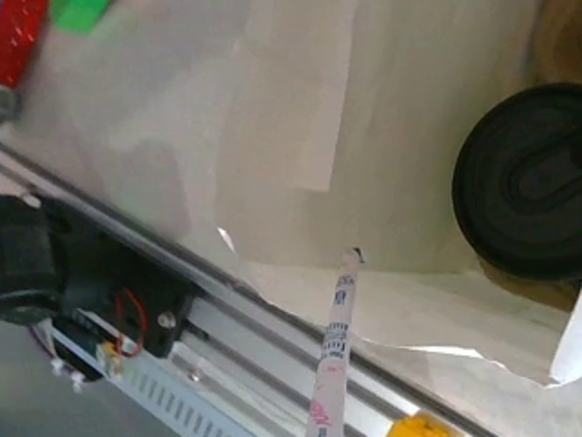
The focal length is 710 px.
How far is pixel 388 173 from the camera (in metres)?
0.32

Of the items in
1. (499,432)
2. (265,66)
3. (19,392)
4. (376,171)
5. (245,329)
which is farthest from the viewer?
(19,392)

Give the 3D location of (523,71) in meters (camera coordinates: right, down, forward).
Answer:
(0.131, -0.082, 0.410)

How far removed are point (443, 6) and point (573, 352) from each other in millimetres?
187

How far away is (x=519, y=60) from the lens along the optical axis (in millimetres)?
402

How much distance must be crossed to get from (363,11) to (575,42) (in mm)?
190

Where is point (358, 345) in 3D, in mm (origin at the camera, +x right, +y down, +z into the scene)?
(47, 90, 495)

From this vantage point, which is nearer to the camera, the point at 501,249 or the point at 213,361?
the point at 501,249

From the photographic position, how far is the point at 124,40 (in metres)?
0.64

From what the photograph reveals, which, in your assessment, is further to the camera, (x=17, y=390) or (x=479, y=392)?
(x=17, y=390)

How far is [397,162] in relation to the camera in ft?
1.06

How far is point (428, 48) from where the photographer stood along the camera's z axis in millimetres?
318

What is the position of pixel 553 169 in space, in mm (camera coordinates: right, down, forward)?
(115, -21, 313)

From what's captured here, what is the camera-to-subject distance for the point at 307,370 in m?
0.52

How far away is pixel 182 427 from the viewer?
575mm

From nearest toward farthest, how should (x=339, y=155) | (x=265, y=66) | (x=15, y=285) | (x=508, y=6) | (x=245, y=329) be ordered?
(x=265, y=66) → (x=339, y=155) → (x=508, y=6) → (x=15, y=285) → (x=245, y=329)

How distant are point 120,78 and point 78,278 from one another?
18.8 cm

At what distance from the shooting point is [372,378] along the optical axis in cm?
48.7

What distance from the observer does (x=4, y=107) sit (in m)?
0.69

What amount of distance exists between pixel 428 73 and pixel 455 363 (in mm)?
211

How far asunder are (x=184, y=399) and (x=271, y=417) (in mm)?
86

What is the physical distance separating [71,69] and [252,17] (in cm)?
48.7

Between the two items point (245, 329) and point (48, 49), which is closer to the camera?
point (245, 329)
